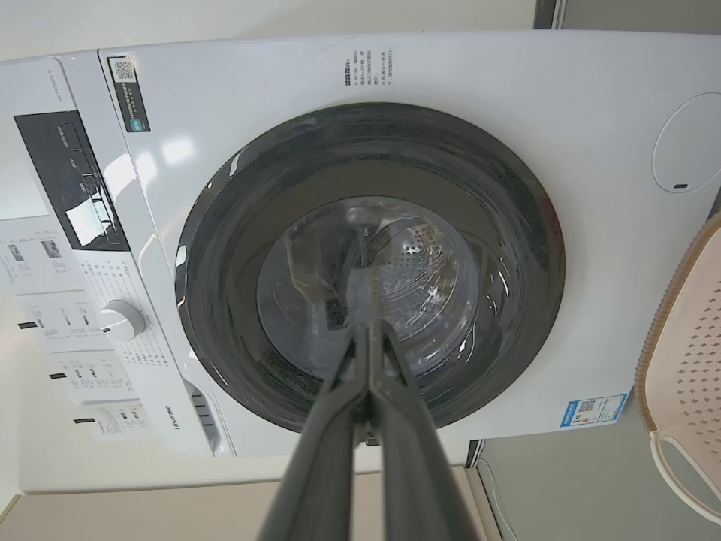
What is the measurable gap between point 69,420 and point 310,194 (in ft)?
4.504

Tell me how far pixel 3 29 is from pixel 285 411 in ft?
3.062

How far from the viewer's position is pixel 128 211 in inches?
17.32

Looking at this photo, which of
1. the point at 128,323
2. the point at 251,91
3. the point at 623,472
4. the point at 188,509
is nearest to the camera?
the point at 251,91

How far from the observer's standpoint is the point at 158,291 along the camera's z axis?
0.490 meters

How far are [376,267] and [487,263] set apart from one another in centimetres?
14.6

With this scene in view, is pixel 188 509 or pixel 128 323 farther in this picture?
pixel 188 509

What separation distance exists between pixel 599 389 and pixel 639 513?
0.894 feet

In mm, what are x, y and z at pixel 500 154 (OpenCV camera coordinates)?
(149, -123, 403)

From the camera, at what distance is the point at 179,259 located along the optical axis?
426mm

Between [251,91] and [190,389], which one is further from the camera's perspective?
[190,389]

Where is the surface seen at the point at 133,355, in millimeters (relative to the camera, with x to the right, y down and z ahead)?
(-332, 125, 537)

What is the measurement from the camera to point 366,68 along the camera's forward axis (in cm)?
37.5

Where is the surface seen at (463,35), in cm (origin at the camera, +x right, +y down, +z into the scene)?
(9.9, -22.5, 37.0)

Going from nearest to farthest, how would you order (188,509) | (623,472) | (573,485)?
1. (623,472)
2. (573,485)
3. (188,509)

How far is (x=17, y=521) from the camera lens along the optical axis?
1.324 m

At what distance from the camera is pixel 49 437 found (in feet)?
4.142

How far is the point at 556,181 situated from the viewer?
44.1cm

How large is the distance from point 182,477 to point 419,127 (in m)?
1.630

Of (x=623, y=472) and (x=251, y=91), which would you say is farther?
(x=623, y=472)

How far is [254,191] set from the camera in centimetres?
40.3

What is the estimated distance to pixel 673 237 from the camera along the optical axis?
48.7 centimetres

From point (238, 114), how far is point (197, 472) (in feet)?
4.837
